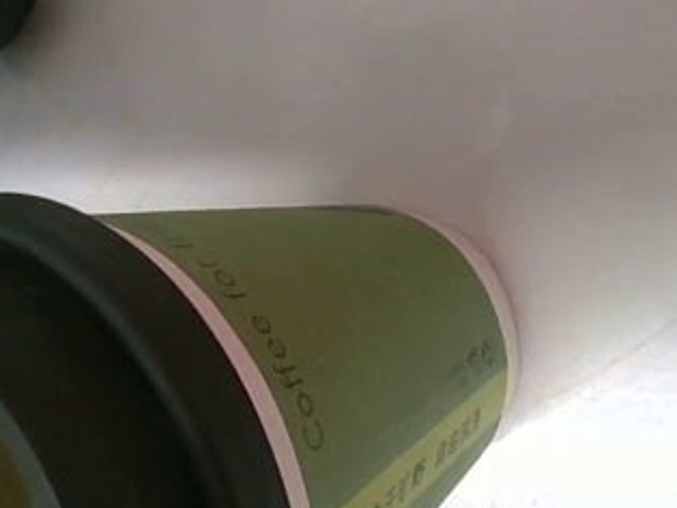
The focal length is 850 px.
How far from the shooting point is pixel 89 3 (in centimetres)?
23.8

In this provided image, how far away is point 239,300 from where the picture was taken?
0.102m

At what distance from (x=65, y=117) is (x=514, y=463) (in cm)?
16.1

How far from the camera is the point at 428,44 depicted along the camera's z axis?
7.28 inches

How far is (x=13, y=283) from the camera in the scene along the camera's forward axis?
91 mm

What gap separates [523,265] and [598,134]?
3.0 cm

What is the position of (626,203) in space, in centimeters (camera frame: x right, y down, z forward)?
(5.4, -0.9, 16.8)

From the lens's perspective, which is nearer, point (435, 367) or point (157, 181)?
point (435, 367)

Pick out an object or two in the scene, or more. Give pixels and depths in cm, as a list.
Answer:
- lid (67, 504): 7.7 cm

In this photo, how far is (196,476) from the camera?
8.4 cm

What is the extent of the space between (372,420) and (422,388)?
0.060ft

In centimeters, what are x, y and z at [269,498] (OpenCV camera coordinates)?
(-0.7, 2.6, 8.7)

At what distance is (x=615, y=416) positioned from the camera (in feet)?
0.572

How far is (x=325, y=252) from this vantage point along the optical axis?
129mm

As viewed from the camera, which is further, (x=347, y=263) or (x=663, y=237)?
(x=663, y=237)

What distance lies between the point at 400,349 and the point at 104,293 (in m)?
0.053

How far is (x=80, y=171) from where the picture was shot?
0.821 feet

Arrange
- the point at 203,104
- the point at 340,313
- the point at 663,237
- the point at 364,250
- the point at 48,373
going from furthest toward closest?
the point at 203,104, the point at 663,237, the point at 364,250, the point at 340,313, the point at 48,373
